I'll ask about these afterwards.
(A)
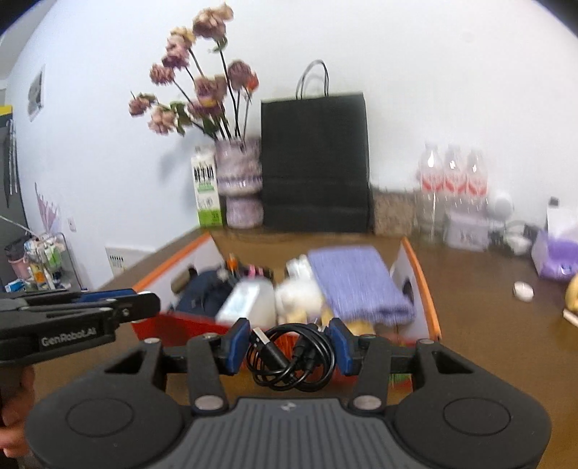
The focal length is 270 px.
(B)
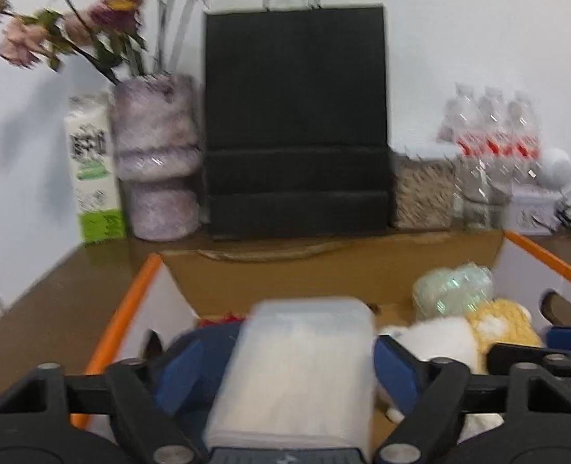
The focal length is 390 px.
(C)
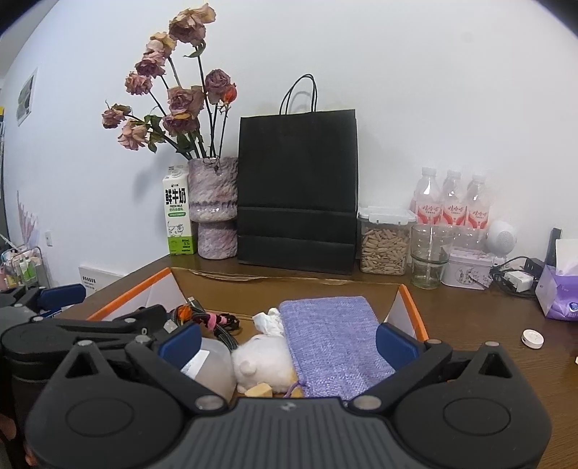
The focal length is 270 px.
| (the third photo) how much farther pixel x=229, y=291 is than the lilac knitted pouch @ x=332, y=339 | 0.14 metres |
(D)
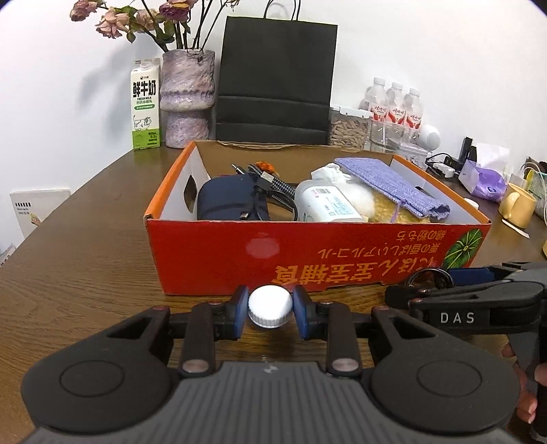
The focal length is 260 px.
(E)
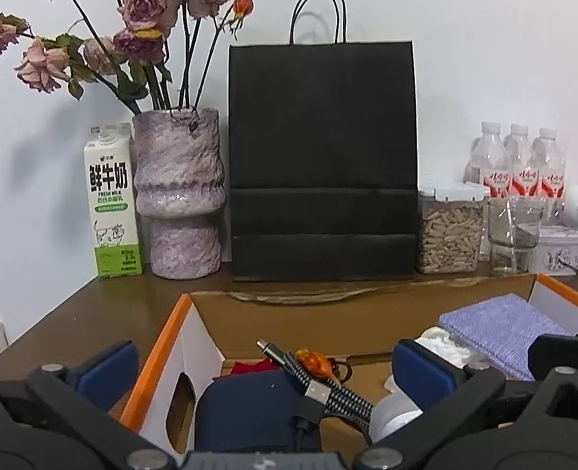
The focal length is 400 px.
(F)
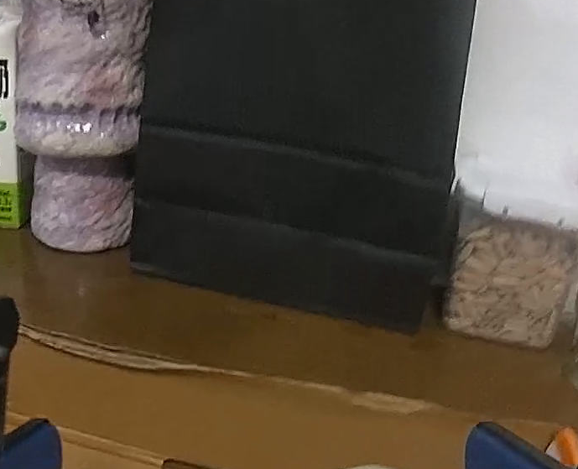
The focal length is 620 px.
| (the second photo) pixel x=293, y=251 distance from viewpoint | 0.33 metres |
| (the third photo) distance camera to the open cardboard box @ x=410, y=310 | 0.26 metres |
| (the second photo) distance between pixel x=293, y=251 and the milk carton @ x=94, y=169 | 0.39 metres |
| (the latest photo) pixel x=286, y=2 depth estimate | 0.45 metres |
